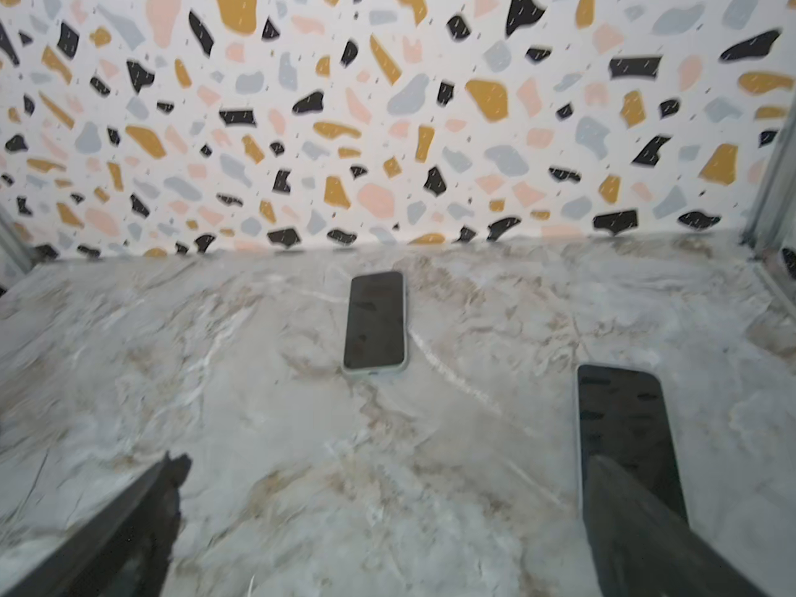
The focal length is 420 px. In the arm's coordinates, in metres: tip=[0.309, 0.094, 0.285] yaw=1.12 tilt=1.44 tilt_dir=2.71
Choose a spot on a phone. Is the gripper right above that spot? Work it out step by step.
Phone: at (377, 337)
Going straight down, the gripper lands: below the image
Offset right in the image ~ -0.050 m
Offset up in the image ~ 0.288 m
Image right, in the arm's axes = (cos(yaw), sin(yaw)) = (cos(1.12), sin(1.12)) = (0.436, 0.900)
Image up, in the arm's axes = (-sin(yaw), cos(yaw)) = (-0.900, 0.436)
Move = offset right * image right + offset up * image up = -0.050 * (0.436, 0.900) + 0.288 * (-0.900, 0.436) = (-0.281, 0.081) m
New position = tip + move = (0.309, 0.094) + (-0.281, 0.081) = (0.028, 0.175) m
Length of the move = sqrt((-0.281)**2 + 0.081**2) = 0.292 m
Lined up (within 0.02 m)? 0.292 >= 0.02, so no
